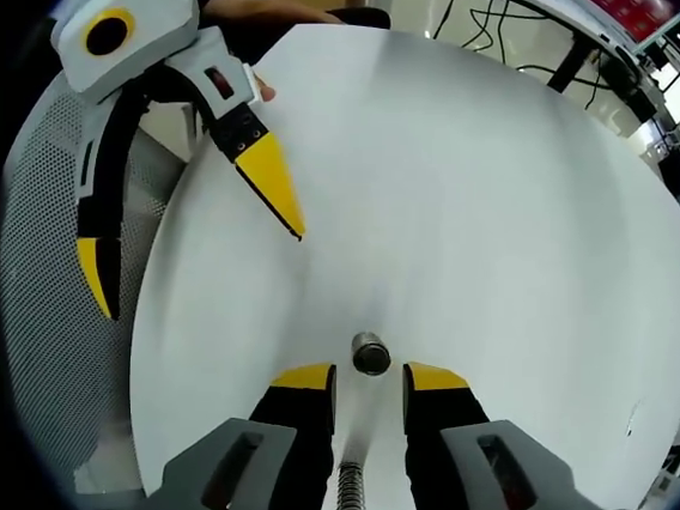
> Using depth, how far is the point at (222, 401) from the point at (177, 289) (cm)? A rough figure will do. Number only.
9
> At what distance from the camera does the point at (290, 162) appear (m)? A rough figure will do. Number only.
0.18
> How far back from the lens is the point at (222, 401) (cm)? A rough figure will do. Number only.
14
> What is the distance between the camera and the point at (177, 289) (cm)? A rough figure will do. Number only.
16
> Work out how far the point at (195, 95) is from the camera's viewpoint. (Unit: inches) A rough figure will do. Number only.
4
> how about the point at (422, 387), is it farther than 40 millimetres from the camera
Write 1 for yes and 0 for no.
1
